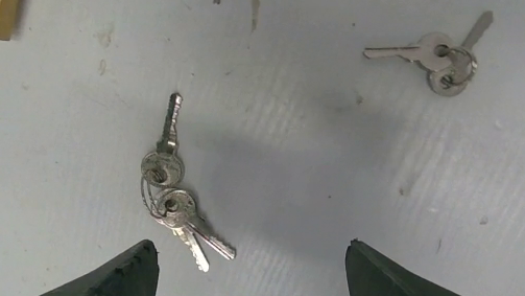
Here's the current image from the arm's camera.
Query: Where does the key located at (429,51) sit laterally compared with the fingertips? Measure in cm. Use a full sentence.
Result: The lateral offset of the key located at (429,51) from the gripper fingertips is 6.9 cm right.
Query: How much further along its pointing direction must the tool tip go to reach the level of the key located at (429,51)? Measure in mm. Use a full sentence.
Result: Measured along the approach axis, the fingertips are short of the key located at (429,51) by 65 mm.
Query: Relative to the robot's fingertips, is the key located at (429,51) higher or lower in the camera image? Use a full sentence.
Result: The key located at (429,51) is higher in the camera image.
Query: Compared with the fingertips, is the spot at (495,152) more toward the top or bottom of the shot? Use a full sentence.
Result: The spot at (495,152) is nearer the top of the shot than the fingertips.
